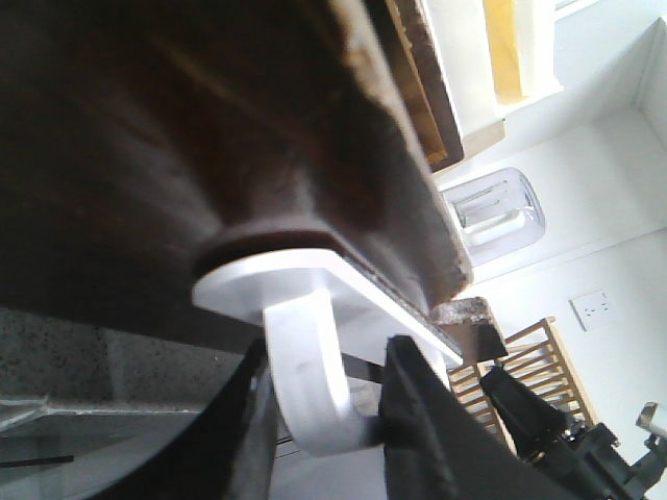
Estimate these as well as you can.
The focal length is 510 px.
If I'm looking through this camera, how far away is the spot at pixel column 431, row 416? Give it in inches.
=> about 3.2 in
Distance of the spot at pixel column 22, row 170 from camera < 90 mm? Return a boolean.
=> true
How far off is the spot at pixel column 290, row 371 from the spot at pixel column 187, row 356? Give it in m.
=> about 0.263 m
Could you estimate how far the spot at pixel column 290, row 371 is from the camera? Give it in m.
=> about 0.095 m
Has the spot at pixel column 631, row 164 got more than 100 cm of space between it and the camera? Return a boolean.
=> true
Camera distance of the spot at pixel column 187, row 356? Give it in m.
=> about 0.336 m
